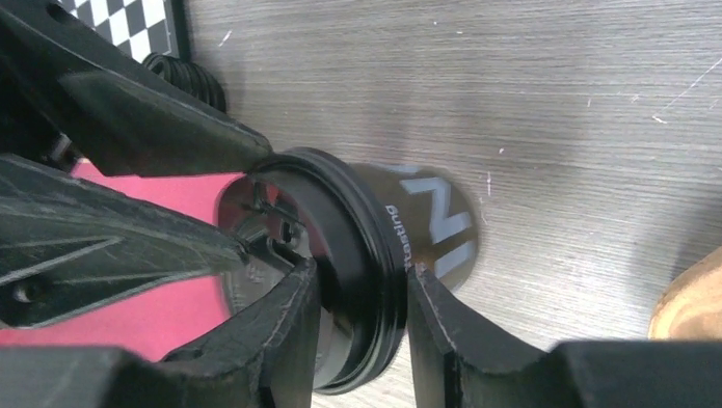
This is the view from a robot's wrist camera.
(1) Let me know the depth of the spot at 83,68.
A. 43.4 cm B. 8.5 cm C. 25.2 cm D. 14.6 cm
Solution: D. 14.6 cm
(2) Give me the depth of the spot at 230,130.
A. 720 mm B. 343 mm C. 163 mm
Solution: C. 163 mm
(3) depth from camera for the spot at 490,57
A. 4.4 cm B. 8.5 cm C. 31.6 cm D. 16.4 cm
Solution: C. 31.6 cm
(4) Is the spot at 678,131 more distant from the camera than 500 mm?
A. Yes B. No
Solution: B. No
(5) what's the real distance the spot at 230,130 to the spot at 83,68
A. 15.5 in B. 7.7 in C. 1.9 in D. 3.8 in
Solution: C. 1.9 in
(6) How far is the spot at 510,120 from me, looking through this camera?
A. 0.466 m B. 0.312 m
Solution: B. 0.312 m
